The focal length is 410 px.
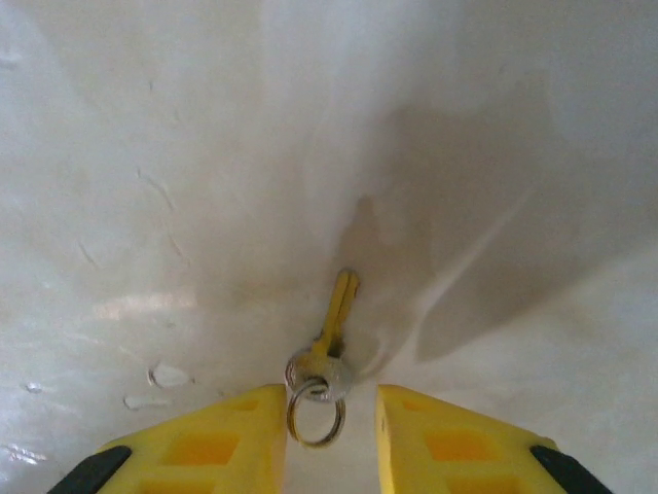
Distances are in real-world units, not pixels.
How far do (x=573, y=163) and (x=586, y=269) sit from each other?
25 millimetres

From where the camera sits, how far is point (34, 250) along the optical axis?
7.9 cm

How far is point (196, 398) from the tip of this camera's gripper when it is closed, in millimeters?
32

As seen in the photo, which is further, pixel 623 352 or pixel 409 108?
pixel 623 352

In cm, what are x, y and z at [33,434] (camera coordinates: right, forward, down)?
(-7.2, 9.7, 4.5)

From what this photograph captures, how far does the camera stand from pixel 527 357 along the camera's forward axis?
0.10 meters

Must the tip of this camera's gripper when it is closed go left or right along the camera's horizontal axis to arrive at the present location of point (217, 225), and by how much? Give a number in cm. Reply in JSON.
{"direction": "left", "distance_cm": 2.2}

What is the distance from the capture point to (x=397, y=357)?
94mm

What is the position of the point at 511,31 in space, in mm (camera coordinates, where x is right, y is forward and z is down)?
(31, 68, -37)

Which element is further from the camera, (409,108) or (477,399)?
(477,399)

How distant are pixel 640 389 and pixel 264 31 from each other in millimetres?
120

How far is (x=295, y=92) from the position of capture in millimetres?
70

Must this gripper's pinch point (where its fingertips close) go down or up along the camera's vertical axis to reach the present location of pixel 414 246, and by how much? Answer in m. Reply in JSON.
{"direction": "up", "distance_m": 0.036}

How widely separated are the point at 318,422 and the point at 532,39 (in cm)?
9.3

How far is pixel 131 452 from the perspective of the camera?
2.47 inches

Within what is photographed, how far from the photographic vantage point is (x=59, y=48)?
6.6 cm

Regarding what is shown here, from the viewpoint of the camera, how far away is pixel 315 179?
0.08 metres

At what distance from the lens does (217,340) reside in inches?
3.52

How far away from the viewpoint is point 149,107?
0.230 feet

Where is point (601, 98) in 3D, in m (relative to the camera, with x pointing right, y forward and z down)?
(0.050, 0.073, -0.028)

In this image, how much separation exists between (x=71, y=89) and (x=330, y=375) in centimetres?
7.5

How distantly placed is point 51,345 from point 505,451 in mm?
92

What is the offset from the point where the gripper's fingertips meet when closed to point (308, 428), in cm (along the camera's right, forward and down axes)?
(-0.6, 0.8, 0.9)

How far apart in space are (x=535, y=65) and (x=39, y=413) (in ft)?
0.42

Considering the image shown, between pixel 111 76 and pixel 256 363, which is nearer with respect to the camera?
pixel 111 76
